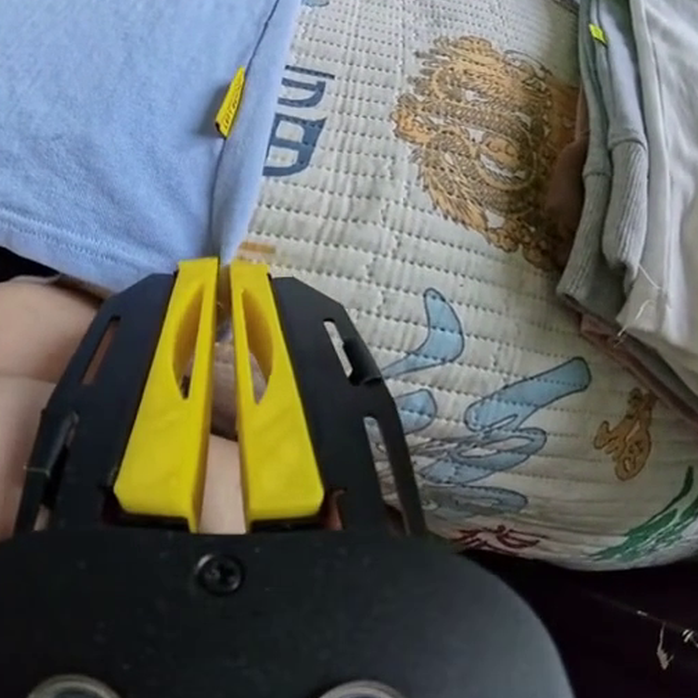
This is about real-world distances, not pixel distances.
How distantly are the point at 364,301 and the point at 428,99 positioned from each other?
0.257 metres

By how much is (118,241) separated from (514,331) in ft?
1.287

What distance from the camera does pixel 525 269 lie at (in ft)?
1.324

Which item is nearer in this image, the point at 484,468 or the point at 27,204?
the point at 27,204

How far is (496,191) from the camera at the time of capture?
0.402 m

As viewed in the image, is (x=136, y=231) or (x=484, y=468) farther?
(x=484, y=468)

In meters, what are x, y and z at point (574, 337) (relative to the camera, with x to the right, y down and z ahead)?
(0.250, -0.005, 0.413)

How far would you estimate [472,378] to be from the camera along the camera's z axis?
1.272 feet

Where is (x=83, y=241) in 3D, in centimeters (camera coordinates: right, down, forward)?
(-23.3, -9.3, 28.2)

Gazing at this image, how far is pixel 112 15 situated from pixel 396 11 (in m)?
0.385

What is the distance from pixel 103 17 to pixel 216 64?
171 mm

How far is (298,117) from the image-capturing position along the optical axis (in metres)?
0.362

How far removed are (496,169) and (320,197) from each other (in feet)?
0.685

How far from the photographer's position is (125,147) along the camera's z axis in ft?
0.940

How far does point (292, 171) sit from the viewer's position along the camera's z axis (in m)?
0.351

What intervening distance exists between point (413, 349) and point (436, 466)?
0.134 m

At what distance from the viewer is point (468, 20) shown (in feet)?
1.467

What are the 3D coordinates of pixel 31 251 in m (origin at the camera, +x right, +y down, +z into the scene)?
(-0.288, -0.084, 0.269)

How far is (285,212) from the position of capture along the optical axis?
0.347 m

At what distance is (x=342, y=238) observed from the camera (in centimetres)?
35.7
